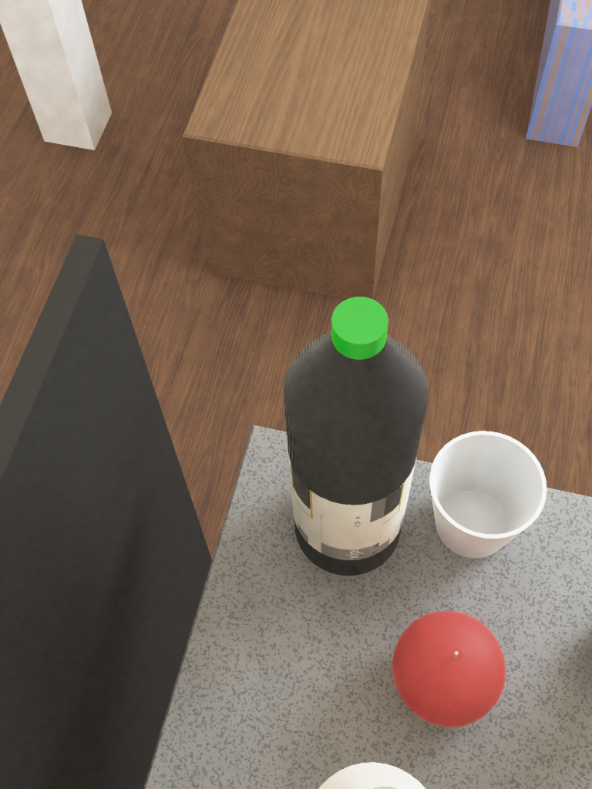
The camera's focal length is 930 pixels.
* **larger camera distance the bottle at (353, 438) or the cup at (485, 492):** The cup
* **larger camera distance the spot at pixel (168, 121) or the spot at pixel (443, 721):** The spot at pixel (168, 121)
* **larger camera distance the spot at pixel (381, 381) or the spot at pixel (359, 519):** The spot at pixel (359, 519)
* **larger camera distance the spot at pixel (418, 176) or the spot at pixel (324, 787):** The spot at pixel (418, 176)
* **measured distance the bottle at (353, 438) to the cup at (485, 492):** 273 mm
* **the spot at pixel (126, 362) distance to camera:** 739 mm
